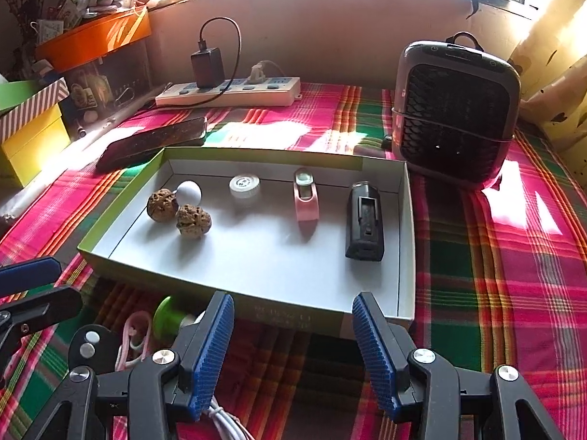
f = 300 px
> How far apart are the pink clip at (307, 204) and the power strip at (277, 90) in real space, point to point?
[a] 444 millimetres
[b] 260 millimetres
[b]
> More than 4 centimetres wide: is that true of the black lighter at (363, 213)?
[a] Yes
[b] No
[b]
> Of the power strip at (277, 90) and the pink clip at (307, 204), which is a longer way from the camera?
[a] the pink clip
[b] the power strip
[b]
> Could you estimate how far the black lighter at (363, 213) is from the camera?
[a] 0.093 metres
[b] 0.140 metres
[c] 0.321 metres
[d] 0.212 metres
[d]
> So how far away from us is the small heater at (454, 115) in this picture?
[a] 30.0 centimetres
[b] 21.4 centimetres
[b]
